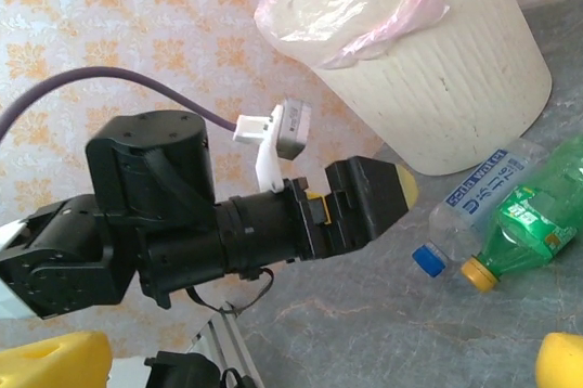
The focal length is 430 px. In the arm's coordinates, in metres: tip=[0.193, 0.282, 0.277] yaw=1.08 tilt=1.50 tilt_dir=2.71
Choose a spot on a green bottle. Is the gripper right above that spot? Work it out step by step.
Green bottle: at (581, 180)
Where the gripper would land: below the picture
Error right in the picture ≈ 0.097 m
Error up in the picture ≈ 0.232 m
Picture right, in the arm's axes = (cos(yaw), sin(yaw)) = (cos(1.08), sin(1.08)) = (0.471, 0.882)
Picture up, in the arm's axes = (-sin(yaw), cos(yaw)) = (-0.882, 0.471)
Move = error right × picture right + error up × picture up = 0.097 × (0.471, 0.882) + 0.232 × (-0.882, 0.471) = (-0.159, 0.195) m
New position = tip + move = (0.193, 0.282) + (-0.159, 0.195) = (0.034, 0.477) m
Distance to move = √((-0.159)² + 0.195²) = 0.252 m
Lined up (within 0.02 m)? 0.252 ≥ 0.02, so no
